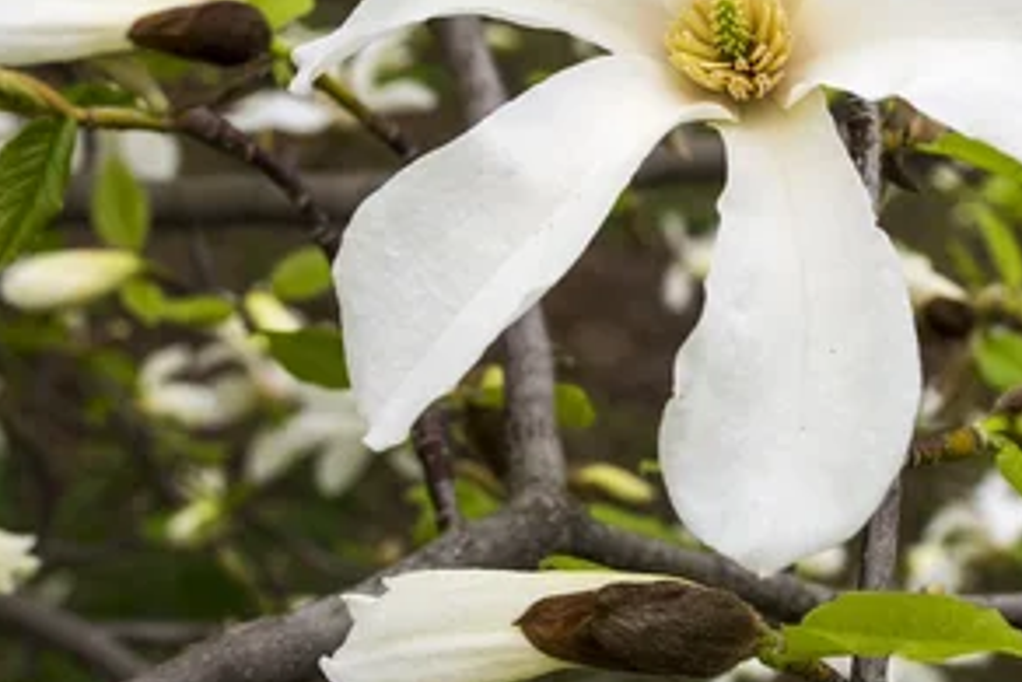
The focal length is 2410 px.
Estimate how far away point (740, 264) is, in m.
0.272
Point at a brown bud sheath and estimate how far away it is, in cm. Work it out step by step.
Location: (645, 631)
Endpoints: (516, 624), (764, 631)
Size in pixels = √((764 − 516)² + (631 − 624)²) = 248 px
Physical size ≈ 2.8 cm
Distance = focal length × physical size / size in pixels = 2410 × 2.8 / 248 = 27.2 cm
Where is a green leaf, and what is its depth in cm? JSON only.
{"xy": [908, 631], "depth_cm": 27.1}
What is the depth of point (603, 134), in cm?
28.0
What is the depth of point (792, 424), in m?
0.263
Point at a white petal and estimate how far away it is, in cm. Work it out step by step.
Location: (792, 354)
Endpoints: (775, 571), (813, 99)
Size in pixels = √((813 − 775)² + (571 − 99)²) = 474 px
Physical size ≈ 5.2 cm
Distance = focal length × physical size / size in pixels = 2410 × 5.2 / 474 = 26.4 cm
